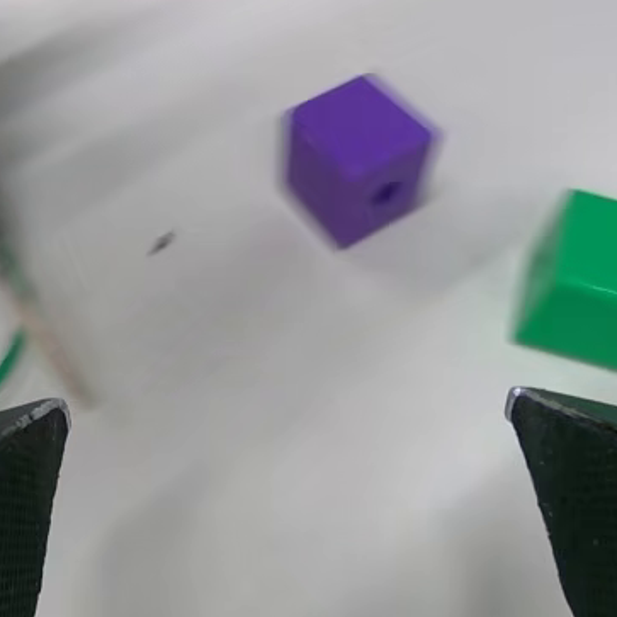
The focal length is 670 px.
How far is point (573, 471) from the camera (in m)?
0.09
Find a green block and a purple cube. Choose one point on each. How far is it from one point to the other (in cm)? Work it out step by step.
Green block: pixel (612, 262), depth ≈ 14.6 cm
Purple cube: pixel (359, 150), depth ≈ 16.3 cm
Offset in the image plane ≈ 6.1 cm
Depth offset = 16.3 - 14.6 = 1.7 cm
Total distance = √(offset in the image plane² + depth offset²) = √(6.1² + 1.7²) = 6.3 cm
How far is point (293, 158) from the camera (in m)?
0.18
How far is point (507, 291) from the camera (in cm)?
17.5
